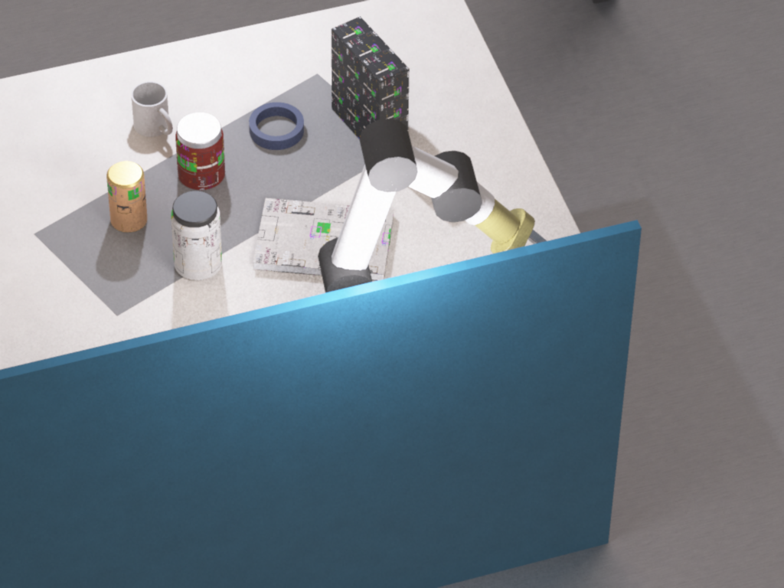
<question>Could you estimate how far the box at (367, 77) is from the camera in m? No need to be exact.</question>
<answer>5.2 m.</answer>
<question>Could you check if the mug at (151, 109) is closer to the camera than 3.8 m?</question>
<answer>Nope.</answer>
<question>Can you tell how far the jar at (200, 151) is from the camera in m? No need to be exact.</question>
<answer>5.2 m.</answer>
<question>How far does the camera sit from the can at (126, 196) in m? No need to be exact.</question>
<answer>5.2 m.</answer>
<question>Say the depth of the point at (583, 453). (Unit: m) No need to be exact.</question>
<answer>5.3 m.</answer>
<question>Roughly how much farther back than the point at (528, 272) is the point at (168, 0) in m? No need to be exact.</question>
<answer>1.7 m.</answer>
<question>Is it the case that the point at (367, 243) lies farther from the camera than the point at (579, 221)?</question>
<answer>Nope.</answer>
